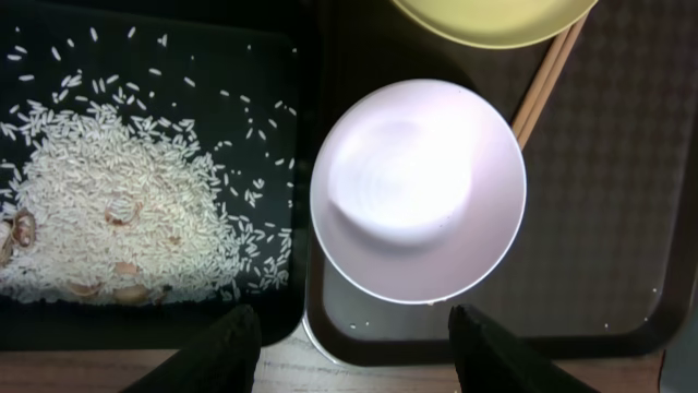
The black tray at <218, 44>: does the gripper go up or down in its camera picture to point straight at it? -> up
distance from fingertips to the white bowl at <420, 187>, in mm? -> 149 mm
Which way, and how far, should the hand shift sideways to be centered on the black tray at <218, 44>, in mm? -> left: 76 mm
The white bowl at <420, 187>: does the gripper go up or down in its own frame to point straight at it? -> down
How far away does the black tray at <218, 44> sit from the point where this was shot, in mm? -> 203 mm
